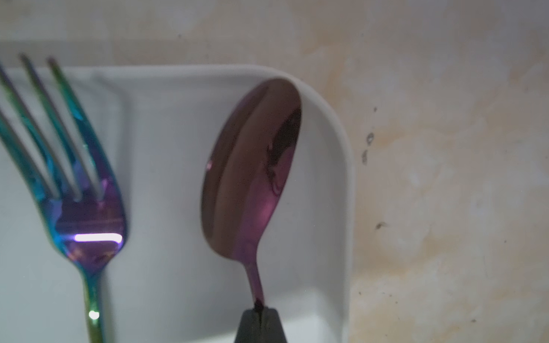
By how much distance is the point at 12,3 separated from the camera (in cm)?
6.2

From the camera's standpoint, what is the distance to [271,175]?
0.274 feet

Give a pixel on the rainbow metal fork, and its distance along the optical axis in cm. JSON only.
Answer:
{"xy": [81, 212], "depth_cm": 7.3}

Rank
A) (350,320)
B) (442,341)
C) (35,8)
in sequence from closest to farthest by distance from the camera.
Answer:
(35,8)
(350,320)
(442,341)

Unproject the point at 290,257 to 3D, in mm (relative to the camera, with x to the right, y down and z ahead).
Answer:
(6, 32, 101)

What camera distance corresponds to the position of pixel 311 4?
0.259 feet

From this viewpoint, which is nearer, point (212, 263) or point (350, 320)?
point (212, 263)

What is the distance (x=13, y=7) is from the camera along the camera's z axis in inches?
2.44

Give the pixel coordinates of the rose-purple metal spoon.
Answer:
(250,173)

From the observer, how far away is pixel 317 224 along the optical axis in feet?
0.329

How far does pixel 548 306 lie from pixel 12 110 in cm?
25.5

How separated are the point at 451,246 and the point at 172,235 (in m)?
0.122

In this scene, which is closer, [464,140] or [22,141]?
[22,141]

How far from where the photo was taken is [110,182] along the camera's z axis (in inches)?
2.96

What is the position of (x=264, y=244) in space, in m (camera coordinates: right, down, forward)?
(-0.004, 0.026, 0.096)

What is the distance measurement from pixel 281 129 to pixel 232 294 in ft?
0.201

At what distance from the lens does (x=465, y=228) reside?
118 millimetres

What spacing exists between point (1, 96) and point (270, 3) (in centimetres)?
8.0

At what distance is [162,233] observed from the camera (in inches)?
3.32
